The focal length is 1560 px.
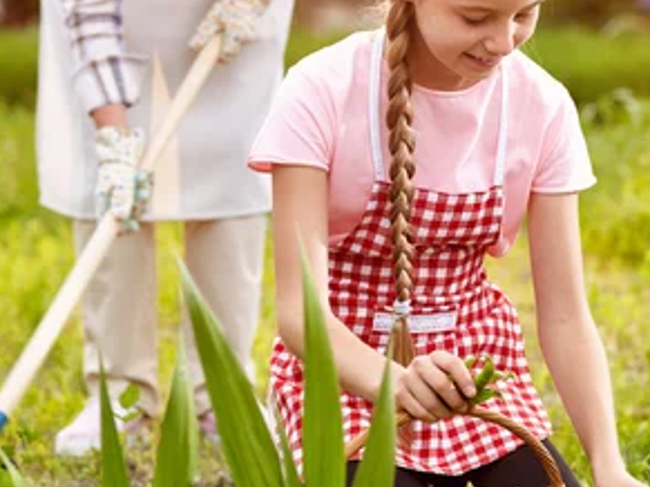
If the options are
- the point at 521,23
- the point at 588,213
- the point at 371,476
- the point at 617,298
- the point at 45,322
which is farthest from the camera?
the point at 588,213

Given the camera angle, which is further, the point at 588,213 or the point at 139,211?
the point at 588,213

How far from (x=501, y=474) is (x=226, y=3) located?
1315mm

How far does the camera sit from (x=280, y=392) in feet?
7.69

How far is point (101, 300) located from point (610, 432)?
1.48m

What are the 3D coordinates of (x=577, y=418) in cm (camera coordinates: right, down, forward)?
(36, 25, 221)

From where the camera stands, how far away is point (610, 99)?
8.93 m

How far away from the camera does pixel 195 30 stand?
329 centimetres

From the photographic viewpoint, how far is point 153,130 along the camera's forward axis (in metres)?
3.26

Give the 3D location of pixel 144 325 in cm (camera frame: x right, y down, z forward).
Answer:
(-39, 18, 337)

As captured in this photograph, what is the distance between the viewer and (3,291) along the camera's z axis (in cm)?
430

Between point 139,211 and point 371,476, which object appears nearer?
point 371,476

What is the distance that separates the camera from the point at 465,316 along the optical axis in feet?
7.80

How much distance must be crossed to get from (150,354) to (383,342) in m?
1.15

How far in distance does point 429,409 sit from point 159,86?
1.62 meters

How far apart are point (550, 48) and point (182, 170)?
22.1 ft

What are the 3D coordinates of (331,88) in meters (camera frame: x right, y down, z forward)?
(0.01, -0.22, 2.23)

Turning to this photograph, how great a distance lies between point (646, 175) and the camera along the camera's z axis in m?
5.66

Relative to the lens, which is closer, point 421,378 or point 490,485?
point 421,378

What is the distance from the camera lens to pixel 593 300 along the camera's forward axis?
13.9 feet

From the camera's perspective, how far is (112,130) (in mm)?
2956

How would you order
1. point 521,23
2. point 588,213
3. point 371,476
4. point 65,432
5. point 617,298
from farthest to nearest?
point 588,213, point 617,298, point 65,432, point 521,23, point 371,476

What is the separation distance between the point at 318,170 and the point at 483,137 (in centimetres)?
26
